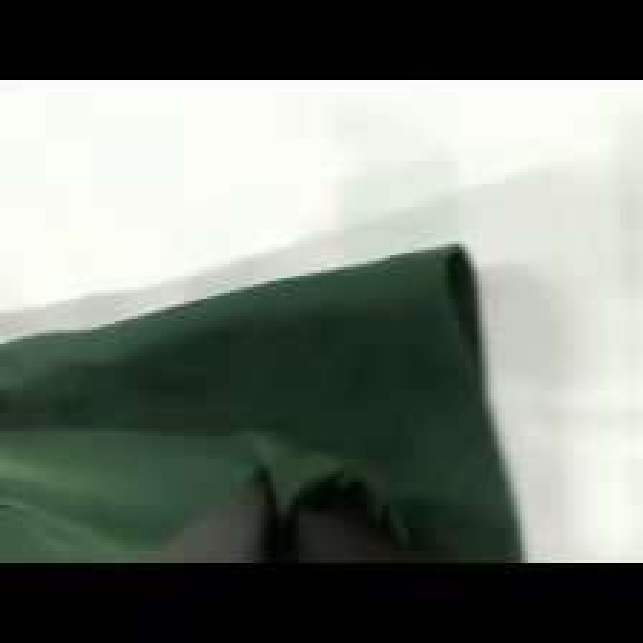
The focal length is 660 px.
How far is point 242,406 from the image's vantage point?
231mm

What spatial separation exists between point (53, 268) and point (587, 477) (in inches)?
10.12

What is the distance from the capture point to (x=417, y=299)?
19.4 centimetres

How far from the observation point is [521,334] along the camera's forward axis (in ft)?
0.580

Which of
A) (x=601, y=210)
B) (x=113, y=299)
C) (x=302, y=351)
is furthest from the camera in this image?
(x=113, y=299)

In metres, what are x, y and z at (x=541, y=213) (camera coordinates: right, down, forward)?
(0.067, -0.037, 0.168)

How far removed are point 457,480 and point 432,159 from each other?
0.307 feet

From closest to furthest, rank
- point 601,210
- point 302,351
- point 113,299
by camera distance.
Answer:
1. point 601,210
2. point 302,351
3. point 113,299

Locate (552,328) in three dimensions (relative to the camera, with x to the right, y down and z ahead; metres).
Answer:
(0.071, -0.007, 0.171)

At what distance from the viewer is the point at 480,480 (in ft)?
0.631

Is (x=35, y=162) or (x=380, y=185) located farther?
(x=35, y=162)

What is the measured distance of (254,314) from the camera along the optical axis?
0.733 feet

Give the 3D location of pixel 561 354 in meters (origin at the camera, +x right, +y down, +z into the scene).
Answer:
(0.073, -0.001, 0.171)

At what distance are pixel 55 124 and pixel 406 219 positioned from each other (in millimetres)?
184

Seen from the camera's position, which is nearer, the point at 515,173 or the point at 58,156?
the point at 515,173

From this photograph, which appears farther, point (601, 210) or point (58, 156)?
point (58, 156)

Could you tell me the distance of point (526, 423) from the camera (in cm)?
18.2

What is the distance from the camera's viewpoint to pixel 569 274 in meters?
0.166

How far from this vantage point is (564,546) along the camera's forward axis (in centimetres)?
18.2

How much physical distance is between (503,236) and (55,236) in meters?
0.222

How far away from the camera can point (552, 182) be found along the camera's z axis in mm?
164

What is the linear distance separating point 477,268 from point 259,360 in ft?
0.256

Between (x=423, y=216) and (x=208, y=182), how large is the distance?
9.1cm
